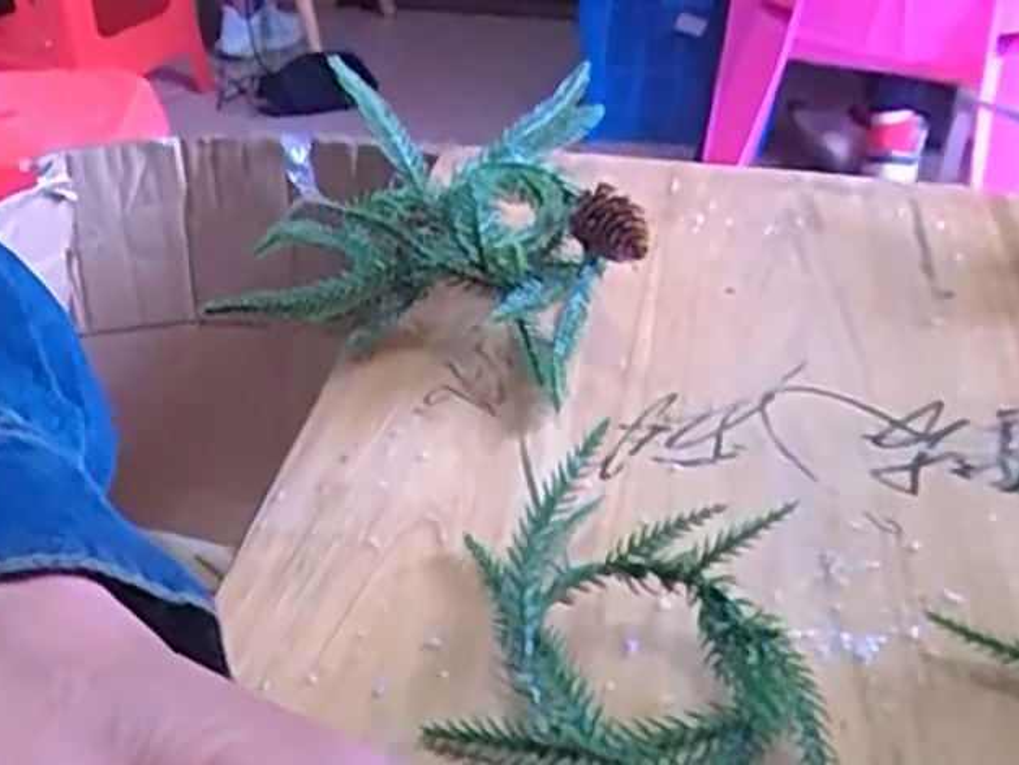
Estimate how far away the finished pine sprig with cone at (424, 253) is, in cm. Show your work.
Endpoints: (257, 244), (647, 244)
Physical size ≈ 14.3 cm
Size in the image = 647 − 257 = 390 px
Focal length ≈ 1130 px
Distance from the camera = focal length × physical size ÷ size in the image = 1130 × 14.3 ÷ 390 = 41.4 cm
